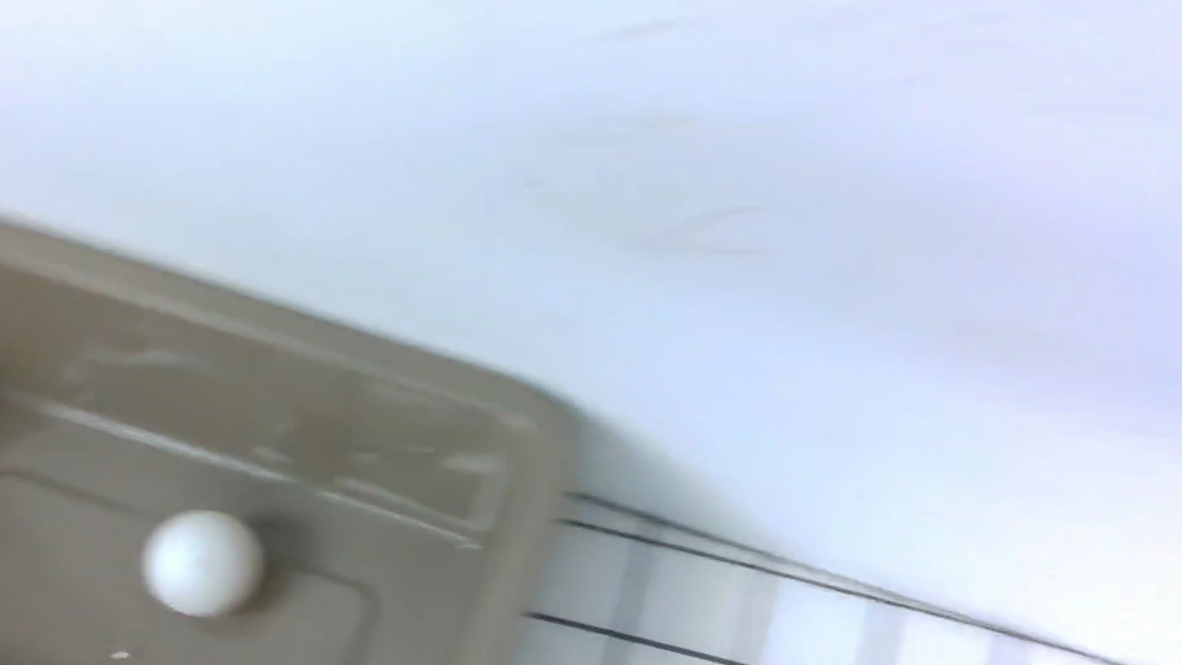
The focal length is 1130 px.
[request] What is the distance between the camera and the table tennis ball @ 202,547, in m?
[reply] It's roughly 0.380 m from the lens.
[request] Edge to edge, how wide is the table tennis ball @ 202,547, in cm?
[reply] It measures about 3.9 cm.
